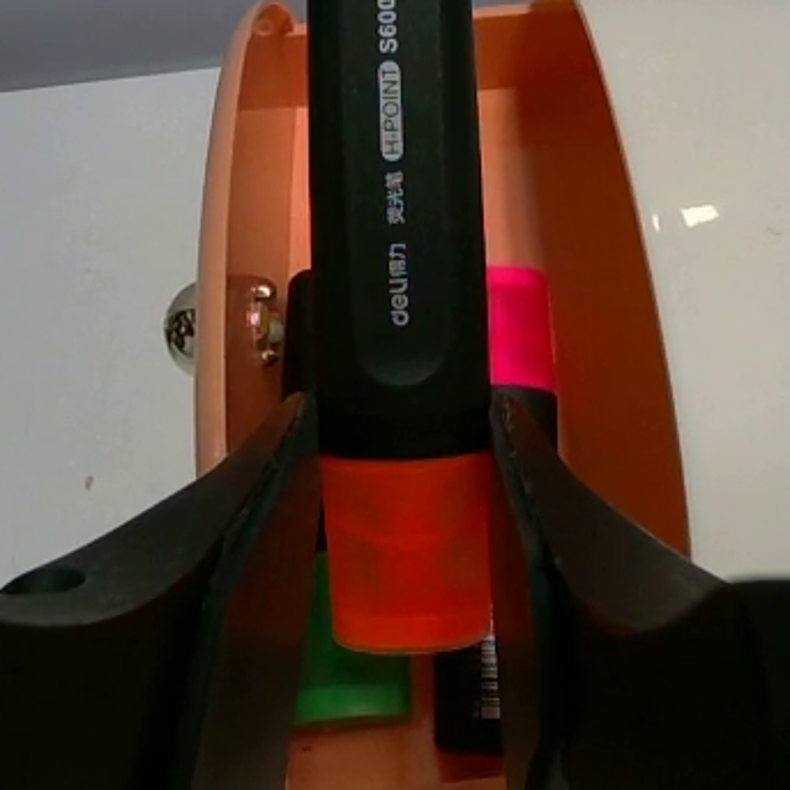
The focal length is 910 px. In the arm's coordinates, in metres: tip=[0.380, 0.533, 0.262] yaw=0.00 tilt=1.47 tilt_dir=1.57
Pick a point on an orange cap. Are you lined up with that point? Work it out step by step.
Orange cap: pixel (406, 553)
Where the gripper would land, going straight down: (407, 420)
Error right in the picture ≈ 0.001 m
Error up in the picture ≈ -0.023 m
Picture right, in the arm's axes = (cos(yaw), sin(yaw)) = (cos(0.00), sin(0.00)) = (1.000, 0.000)
Picture up, in the arm's axes = (-sin(yaw), cos(yaw)) = (0.000, 1.000)
Move = error right × picture right + error up × picture up = 0.001 × (1.000, 0.000) + (-0.023) × (0.000, 1.000) = (0.001, -0.023) m
Target = tip + move = (0.380, 0.533) + (0.001, -0.023) = (0.381, 0.510) m
Distance to move = √(0.001² + (-0.023)²) = 0.023 m
Lined up (within 0.02 m)? 0.023 ≥ 0.02, so no
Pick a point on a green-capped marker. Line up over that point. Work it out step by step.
Green-capped marker: pixel (358, 680)
Where the gripper would land, going straight down: (407, 420)
Error right in the picture ≈ -0.012 m
Error up in the picture ≈ -0.030 m
Picture right, in the arm's axes = (cos(yaw), sin(yaw)) = (cos(0.00), sin(0.00)) = (1.000, 0.000)
Picture up, in the arm's axes = (-sin(yaw), cos(yaw)) = (0.000, 1.000)
Move = error right × picture right + error up × picture up = -0.012 × (1.000, 0.000) + (-0.030) × (0.000, 1.000) = (-0.012, -0.030) m
Target = tip + move = (0.380, 0.533) + (-0.012, -0.030) = (0.368, 0.503) m
Distance to move = √((-0.012)² + (-0.030)²) = 0.032 m
Already lined up (within 0.02 m)? 0.032 ≥ 0.02, so no
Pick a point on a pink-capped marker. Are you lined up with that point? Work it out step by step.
Pink-capped marker: pixel (519, 330)
Where the gripper would land, going straight down: (407, 420)
Error right in the picture ≈ 0.022 m
Error up in the picture ≈ 0.042 m
Picture right, in the arm's axes = (cos(yaw), sin(yaw)) = (cos(0.00), sin(0.00)) = (1.000, 0.000)
Picture up, in the arm's axes = (-sin(yaw), cos(yaw)) = (0.000, 1.000)
Move = error right × picture right + error up × picture up = 0.022 × (1.000, 0.000) + 0.042 × (0.000, 1.000) = (0.022, 0.042) m
Target = tip + move = (0.380, 0.533) + (0.022, 0.042) = (0.402, 0.575) m
Distance to move = √(0.022² + 0.042²) = 0.047 m
Lined up (within 0.02 m)? 0.047 ≥ 0.02, so no
